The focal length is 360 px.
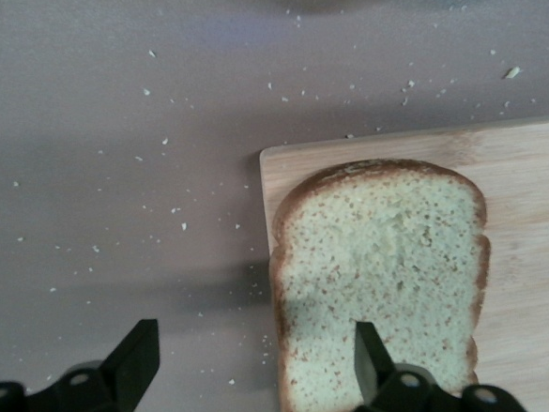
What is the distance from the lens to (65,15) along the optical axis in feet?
0.503

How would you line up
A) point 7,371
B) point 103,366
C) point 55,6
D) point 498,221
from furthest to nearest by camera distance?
point 7,371 → point 498,221 → point 55,6 → point 103,366

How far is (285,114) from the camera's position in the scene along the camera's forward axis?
0.175 meters

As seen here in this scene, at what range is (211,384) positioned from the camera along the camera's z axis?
0.230m

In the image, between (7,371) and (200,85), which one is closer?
(200,85)

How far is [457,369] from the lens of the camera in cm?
20.0

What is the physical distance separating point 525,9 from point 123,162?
206 millimetres

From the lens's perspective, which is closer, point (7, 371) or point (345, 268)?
point (345, 268)

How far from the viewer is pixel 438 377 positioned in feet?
0.664

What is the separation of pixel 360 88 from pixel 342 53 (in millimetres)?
19

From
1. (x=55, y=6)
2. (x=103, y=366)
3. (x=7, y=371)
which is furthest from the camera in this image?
(x=7, y=371)

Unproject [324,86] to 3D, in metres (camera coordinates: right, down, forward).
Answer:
(0.024, -0.057, 0.172)

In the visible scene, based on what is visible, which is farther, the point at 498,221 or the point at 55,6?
the point at 498,221

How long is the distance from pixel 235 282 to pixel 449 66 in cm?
15.9

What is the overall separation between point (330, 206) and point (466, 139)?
7.6 centimetres

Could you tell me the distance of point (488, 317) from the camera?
213 millimetres

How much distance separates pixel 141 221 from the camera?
18.8 cm

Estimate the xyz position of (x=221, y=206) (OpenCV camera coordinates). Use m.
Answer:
(-0.028, 0.000, 0.189)

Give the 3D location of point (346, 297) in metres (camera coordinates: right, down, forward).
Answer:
(0.036, 0.045, 0.179)

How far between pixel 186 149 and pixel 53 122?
60 millimetres

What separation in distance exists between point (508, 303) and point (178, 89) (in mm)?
218

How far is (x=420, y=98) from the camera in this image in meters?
0.178

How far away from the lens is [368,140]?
0.176 metres
